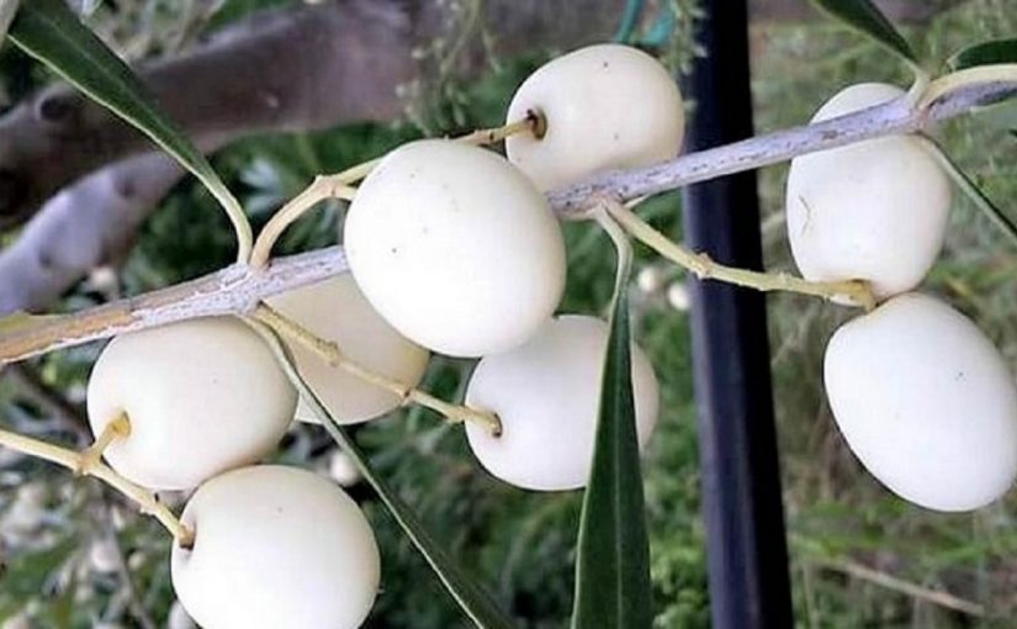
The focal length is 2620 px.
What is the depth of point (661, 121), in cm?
24.2
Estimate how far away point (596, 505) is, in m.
0.23
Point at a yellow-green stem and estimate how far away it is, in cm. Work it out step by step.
Position in the image: (348, 190)
Opposite edges: (249, 257), (535, 114)
Span in the image = sqrt((535 - 249)**2 + (257 - 114)**2) = 320 px
True span ~ 2.8 cm
Distance from the camera = focal length * true span / span in the image = 2620 * 2.8 / 320 = 22.9 cm
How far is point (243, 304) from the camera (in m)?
0.23
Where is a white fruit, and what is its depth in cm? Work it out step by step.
Position in the image: (455, 248)
Opposite edges: (371, 174), (541, 322)
Span in the image = sqrt((541 - 371)**2 + (322 - 174)**2) = 225 px
True span ~ 1.9 cm
Distance from the camera = focal length * true span / span in the image = 2620 * 1.9 / 225 = 22.1 cm
